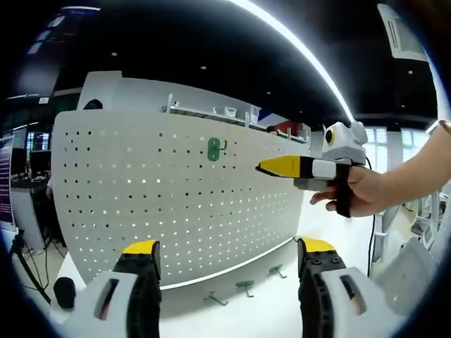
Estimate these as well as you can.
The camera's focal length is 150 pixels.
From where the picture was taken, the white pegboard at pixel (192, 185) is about 26.9 cm away.
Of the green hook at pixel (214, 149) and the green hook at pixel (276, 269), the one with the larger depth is the green hook at pixel (276, 269).
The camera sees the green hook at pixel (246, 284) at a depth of 28.3 cm.
